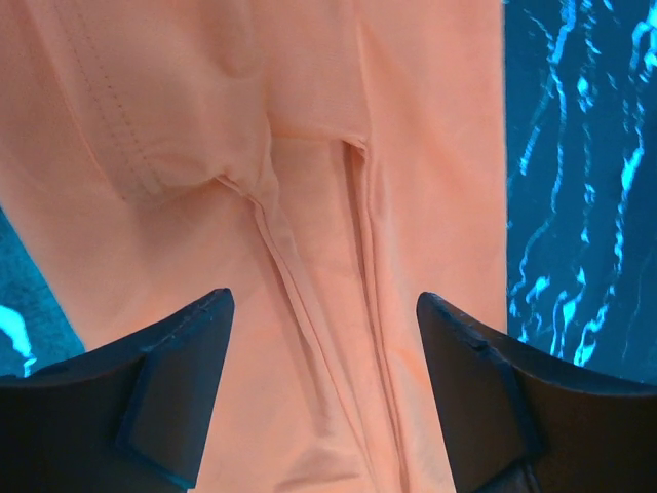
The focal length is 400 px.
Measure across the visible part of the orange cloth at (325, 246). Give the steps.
Actual size ≈ 24.9 cm
Opposite edges: (27, 246), (504, 246)
Apparent size = 504 - 27 = 477 px
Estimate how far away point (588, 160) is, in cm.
25.6
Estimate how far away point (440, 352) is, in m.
0.125
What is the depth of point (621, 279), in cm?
31.8
